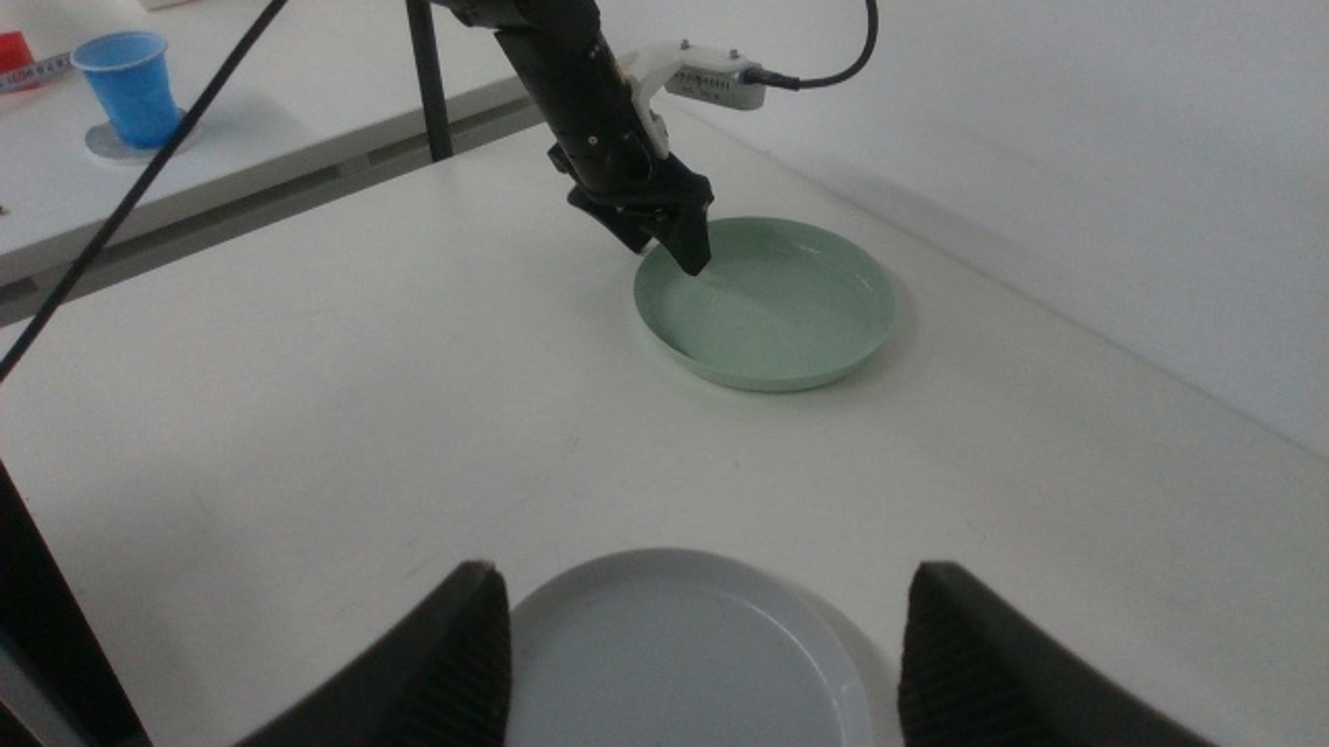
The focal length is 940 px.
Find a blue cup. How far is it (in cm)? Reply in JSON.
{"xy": [129, 88], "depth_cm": 76.3}
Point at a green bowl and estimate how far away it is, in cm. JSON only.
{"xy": [773, 318], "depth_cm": 64.1}
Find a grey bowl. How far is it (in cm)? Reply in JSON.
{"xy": [665, 613], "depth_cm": 47.7}
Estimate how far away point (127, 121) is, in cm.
78.4
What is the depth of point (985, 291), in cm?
68.9
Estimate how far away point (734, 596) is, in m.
0.483
